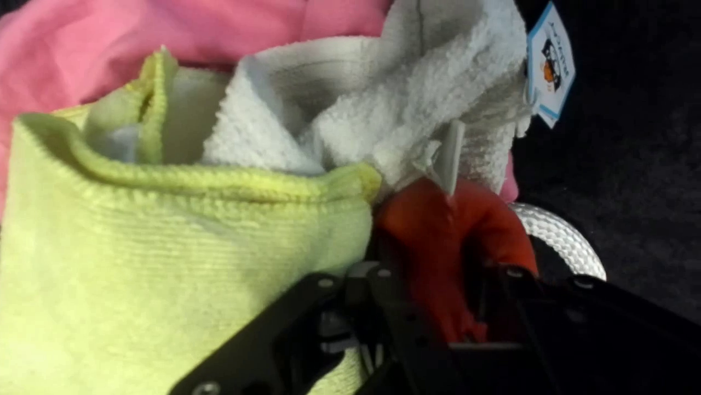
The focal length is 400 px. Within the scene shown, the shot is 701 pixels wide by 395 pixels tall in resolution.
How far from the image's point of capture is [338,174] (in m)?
0.127

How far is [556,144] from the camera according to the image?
0.182 metres

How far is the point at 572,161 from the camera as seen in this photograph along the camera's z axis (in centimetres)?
18.4

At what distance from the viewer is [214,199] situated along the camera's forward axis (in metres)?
0.113

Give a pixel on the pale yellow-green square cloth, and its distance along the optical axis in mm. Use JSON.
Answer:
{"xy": [181, 274], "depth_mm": 113}

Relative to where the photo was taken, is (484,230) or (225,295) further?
(484,230)

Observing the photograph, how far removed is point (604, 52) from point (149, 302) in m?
0.187

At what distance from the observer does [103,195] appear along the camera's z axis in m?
0.104

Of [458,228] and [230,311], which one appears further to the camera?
[458,228]

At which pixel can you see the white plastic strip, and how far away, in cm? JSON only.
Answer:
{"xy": [450, 158], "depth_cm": 14.2}

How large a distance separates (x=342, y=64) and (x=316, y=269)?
0.076m

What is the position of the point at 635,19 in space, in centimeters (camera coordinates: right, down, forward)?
(10.8, -6.9, 15.4)

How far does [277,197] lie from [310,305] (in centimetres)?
3.4

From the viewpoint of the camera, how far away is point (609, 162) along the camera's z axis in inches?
7.16

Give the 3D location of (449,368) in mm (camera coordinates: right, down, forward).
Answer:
(19, 33, 78)

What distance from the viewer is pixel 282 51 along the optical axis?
151 mm

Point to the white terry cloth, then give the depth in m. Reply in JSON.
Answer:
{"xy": [426, 103], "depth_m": 0.134}

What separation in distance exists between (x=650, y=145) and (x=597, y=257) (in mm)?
59

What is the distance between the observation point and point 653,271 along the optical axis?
0.671 feet

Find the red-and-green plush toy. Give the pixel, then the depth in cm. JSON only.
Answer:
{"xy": [438, 241], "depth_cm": 13.7}

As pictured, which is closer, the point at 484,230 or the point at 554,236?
the point at 484,230
